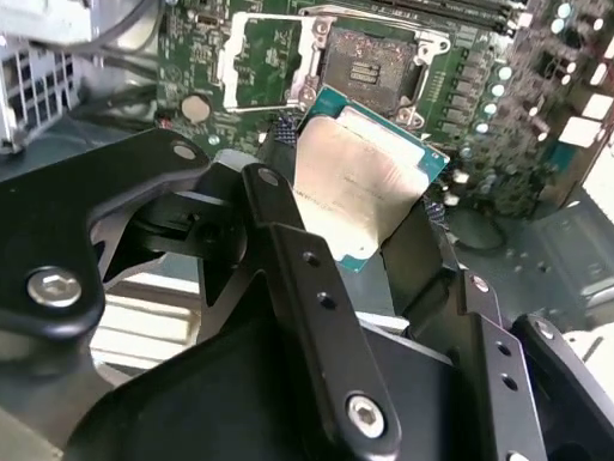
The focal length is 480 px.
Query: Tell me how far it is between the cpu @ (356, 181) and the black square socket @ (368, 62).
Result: 203 mm
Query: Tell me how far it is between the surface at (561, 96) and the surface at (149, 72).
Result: 297 mm
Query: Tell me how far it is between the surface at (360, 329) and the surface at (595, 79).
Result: 313 mm
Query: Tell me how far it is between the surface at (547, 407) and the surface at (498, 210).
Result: 303 mm
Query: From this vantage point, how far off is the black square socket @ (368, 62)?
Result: 320 mm
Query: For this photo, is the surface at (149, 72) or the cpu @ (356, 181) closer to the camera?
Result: the cpu @ (356, 181)
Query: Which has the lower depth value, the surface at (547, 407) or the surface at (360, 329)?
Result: the surface at (360, 329)
